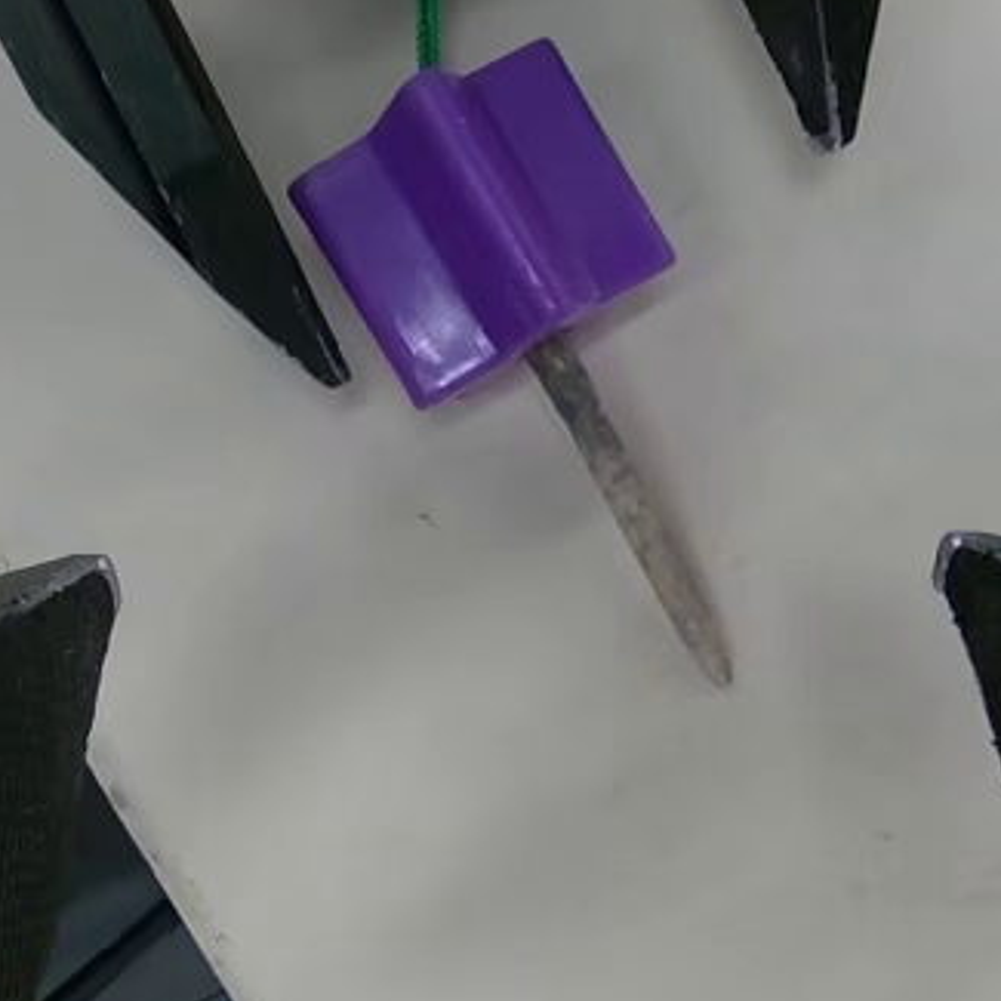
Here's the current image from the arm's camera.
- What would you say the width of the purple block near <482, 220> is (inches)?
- 1.3 in
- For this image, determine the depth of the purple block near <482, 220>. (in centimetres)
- 12.6 cm
